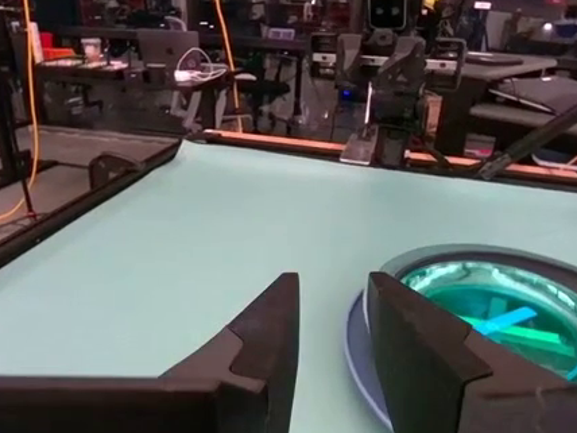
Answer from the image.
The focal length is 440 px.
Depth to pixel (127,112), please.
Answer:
355.8cm
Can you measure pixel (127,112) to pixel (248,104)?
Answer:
99.4cm
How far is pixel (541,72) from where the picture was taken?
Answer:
118.9cm
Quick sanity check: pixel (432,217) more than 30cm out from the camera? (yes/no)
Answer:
yes
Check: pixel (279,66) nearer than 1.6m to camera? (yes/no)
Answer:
no
